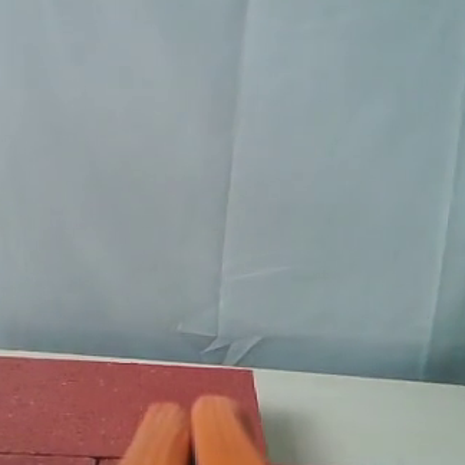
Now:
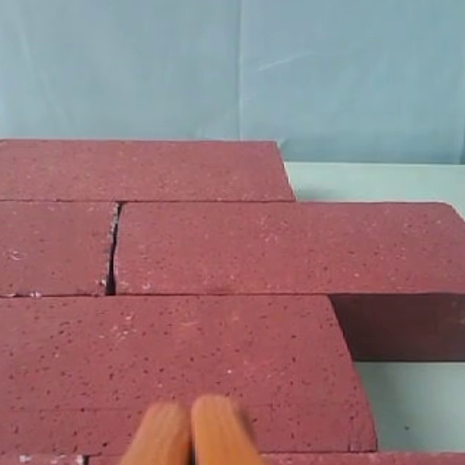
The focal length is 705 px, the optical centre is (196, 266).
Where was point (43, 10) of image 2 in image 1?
[37, 217]
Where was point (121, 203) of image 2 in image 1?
[98, 459]
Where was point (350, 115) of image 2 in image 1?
[325, 323]
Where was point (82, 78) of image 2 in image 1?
[69, 276]
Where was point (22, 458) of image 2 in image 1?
out of view
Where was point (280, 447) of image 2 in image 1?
out of view
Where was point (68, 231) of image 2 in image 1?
out of view
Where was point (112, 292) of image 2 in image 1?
out of view
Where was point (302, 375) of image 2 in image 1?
out of view
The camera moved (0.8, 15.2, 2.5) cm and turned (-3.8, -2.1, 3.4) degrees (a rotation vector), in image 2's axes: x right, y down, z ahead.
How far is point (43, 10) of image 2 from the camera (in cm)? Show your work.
Match in image 1: (37, 217)
Lens distortion: small
Without the rotation = (37, 217) rotated by (3.8, 2.1, -3.4) degrees = (59, 179)
Disparity in y = 179 − 10 = 169 px
Pixels from centre = 179 − 266 = -87 px
Depth = (focal length × move down − pixels from centre × move ahead) ÷ disparity = (705 × 15.2 − (-87) × 2.5) ÷ 169 = (10716 − (-217.5)) ÷ 169 = 10933.5 ÷ 169 = 64.7 cm
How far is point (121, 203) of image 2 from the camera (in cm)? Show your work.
Match in image 1: (98, 459)
Lens distortion: small
Without the rotation = (98, 459) rotated by (3.8, 2.1, -3.4) degrees = (136, 413)
Disparity in y = 413 − 203 = 210 px
Pixels from centre = 413 − 266 = 147 px
Depth = (focal length × move down − pixels from centre × move ahead) ÷ disparity = (705 × 15.2 − 147 × 2.5) ÷ 210 = (10716 − 367.5) ÷ 210 = 10348.5 ÷ 210 = 49.3 cm
